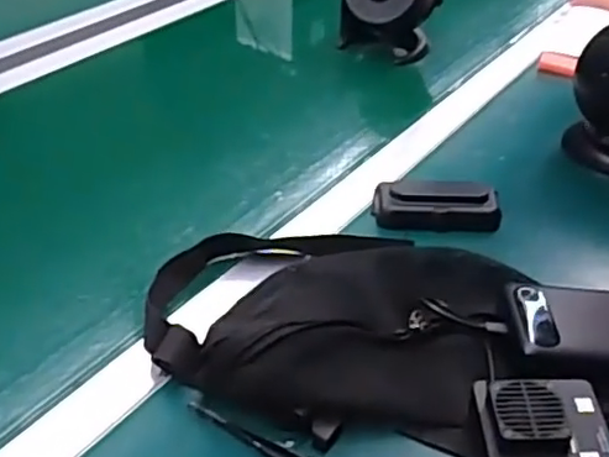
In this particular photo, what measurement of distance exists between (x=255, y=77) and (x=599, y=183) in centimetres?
72.3

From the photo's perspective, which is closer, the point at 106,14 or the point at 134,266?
the point at 134,266

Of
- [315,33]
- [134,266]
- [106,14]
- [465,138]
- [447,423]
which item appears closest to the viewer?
[447,423]

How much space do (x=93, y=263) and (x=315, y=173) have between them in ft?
0.721

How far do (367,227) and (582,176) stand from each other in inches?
9.18

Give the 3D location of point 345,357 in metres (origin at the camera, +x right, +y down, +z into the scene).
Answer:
(0.027, 0.086, 0.496)

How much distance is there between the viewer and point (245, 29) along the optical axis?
4.007 feet

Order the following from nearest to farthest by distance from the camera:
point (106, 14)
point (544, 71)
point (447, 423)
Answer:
1. point (447, 423)
2. point (544, 71)
3. point (106, 14)

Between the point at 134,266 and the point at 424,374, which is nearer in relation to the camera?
the point at 424,374

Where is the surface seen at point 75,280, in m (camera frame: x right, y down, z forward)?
(-0.178, 0.041, 0.582)

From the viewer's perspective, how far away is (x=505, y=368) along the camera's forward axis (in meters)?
0.492

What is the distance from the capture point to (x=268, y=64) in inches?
50.50

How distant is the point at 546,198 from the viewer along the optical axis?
2.199 feet

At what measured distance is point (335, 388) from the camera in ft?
1.586

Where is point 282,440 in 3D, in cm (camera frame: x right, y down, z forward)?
(-1.3, 12.9, 45.3)

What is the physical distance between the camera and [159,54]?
3.934 feet

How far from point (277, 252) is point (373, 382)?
0.500ft

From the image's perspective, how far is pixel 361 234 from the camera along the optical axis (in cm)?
62.7

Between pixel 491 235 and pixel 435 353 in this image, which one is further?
pixel 491 235

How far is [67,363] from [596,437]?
342 mm

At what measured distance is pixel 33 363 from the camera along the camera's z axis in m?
0.510

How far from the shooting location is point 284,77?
1.300 meters

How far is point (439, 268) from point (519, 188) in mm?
182
